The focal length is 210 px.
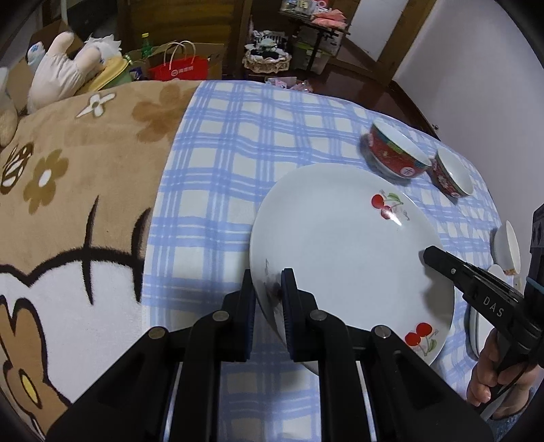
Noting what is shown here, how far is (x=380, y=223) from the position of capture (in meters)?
0.183

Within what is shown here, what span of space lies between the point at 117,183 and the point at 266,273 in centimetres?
21.0

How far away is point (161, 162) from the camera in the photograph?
217mm

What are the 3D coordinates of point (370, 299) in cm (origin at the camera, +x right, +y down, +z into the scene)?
(8.0, 6.2, 14.5)

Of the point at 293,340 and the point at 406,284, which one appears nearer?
the point at 293,340

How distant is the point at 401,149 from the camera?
21.8cm

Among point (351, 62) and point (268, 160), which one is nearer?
point (268, 160)

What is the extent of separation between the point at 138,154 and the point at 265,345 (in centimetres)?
26.0

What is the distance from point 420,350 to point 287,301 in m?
0.134

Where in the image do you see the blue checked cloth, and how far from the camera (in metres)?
(238, 143), 0.243 metres

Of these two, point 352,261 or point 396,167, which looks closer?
point 352,261

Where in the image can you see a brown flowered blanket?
(78,163)

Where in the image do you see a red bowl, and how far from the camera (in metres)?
[396, 153], 0.225 metres

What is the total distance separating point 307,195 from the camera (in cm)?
16.4

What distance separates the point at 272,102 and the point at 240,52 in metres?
0.975

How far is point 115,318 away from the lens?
0.474 ft

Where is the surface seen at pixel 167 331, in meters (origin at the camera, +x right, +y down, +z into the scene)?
(-0.039, 0.042, 0.066)

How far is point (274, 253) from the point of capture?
133 millimetres

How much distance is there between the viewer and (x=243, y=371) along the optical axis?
148mm

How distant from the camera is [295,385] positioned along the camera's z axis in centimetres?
14.5
